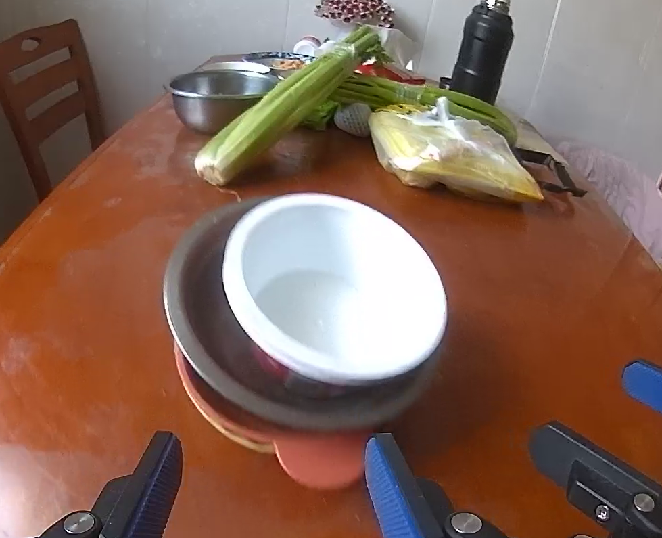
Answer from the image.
Prompt: Note to self: check how much farther pixel (631, 250) is from the camera than the yellow plastic bag near (448, 158).
Response: In this image, pixel (631, 250) is behind the yellow plastic bag near (448, 158) by roughly 3.4 inches.

Prompt: the depth at the steel bowl near (218, 97)?
Response: The steel bowl near (218, 97) is at a depth of 18.5 inches.

Prompt: Distance of the black flask near (482, 50) from the lens?
Response: From the lens, the black flask near (482, 50) is about 27.8 inches away.

Prompt: What depth would a depth sensor at the camera report for the orange dish near (316, 466)?
Response: The range from the camera to the orange dish near (316, 466) is 6.8 inches.

Prompt: Is distance camera to the white bowl near (335, 304) smaller than 20 inches?
Response: Yes

Prompt: Quick one: depth of the grey metal plate near (191, 317)?
Response: The distance from the camera to the grey metal plate near (191, 317) is 7.1 inches.

Prompt: From this vantage point, how far off is the reddish-brown table near (29, 385)?
Response: The distance from the camera to the reddish-brown table near (29, 385) comes out to 7.9 inches.

